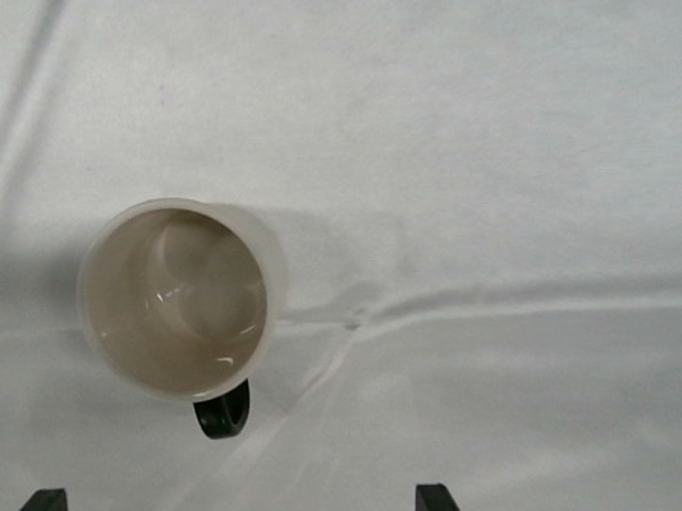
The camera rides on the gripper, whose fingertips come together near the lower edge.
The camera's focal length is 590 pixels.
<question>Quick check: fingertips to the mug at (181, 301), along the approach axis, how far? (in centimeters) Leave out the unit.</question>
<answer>19.7</answer>
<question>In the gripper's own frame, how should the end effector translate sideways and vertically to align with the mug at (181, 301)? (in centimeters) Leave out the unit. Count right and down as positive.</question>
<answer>[-4.9, -2.4]</answer>
